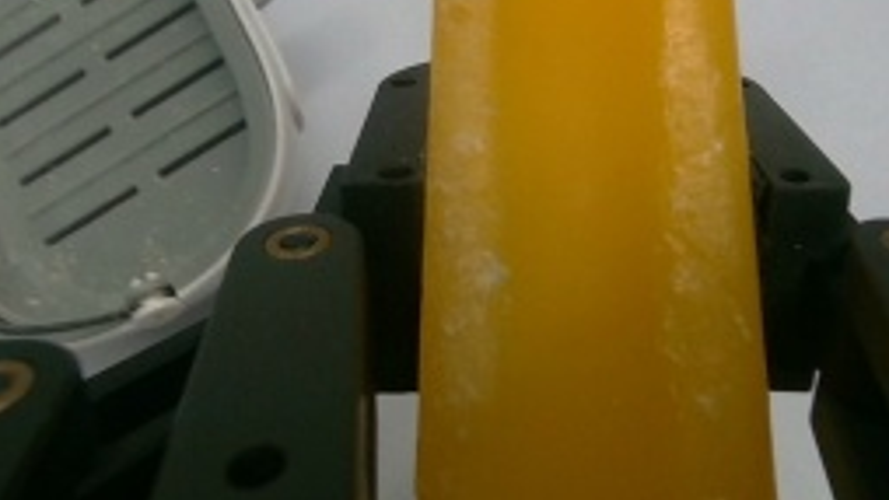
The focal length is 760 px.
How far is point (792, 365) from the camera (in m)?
0.087
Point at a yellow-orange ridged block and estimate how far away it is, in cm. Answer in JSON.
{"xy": [593, 452], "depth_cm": 6.8}
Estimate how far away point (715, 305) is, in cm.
7.1
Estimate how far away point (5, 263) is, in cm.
17.3
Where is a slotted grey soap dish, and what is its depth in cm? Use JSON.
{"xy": [33, 71], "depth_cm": 18.4}
